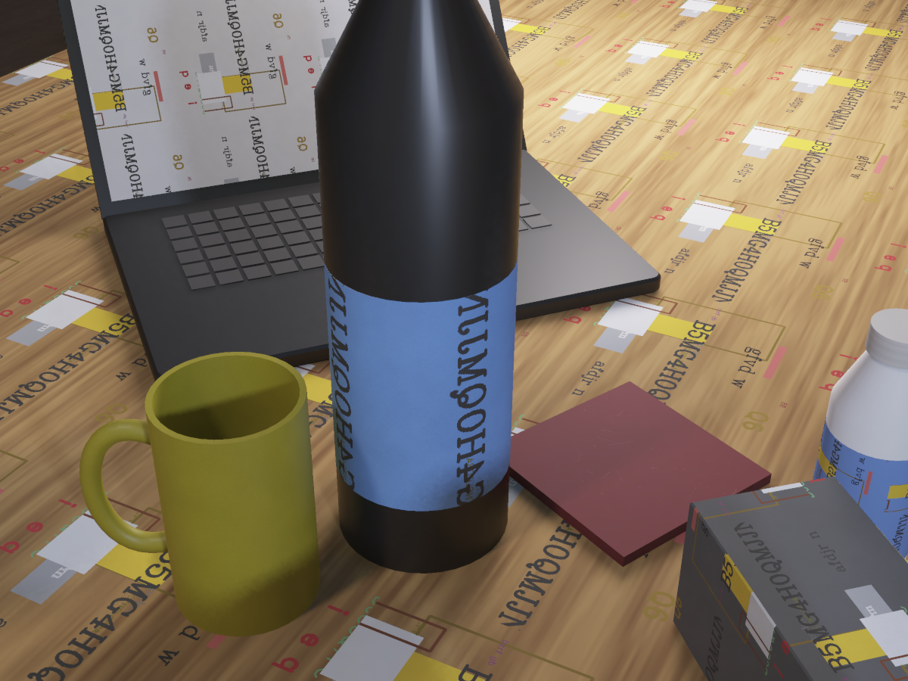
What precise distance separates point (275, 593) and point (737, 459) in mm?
265

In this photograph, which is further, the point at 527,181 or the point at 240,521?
the point at 527,181

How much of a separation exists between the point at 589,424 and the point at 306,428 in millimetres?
210

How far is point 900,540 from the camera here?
57.4 centimetres

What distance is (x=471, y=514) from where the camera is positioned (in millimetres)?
588

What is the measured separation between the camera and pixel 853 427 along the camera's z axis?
0.547 m

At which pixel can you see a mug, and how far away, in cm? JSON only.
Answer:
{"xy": [224, 490], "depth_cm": 51.7}

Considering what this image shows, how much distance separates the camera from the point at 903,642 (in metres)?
0.464

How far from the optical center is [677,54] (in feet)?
4.050

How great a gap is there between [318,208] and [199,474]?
0.425 m

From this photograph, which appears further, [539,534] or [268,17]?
[268,17]

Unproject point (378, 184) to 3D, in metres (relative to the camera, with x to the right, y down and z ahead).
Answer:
(-0.030, -0.063, 0.489)

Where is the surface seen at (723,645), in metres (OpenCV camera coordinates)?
(0.115, 0.130, 0.520)

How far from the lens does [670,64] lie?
120.8 cm

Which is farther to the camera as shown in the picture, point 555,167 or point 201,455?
point 555,167

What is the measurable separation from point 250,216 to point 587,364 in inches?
11.44

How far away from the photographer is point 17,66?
11.086 feet

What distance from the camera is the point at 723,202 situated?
0.949 metres
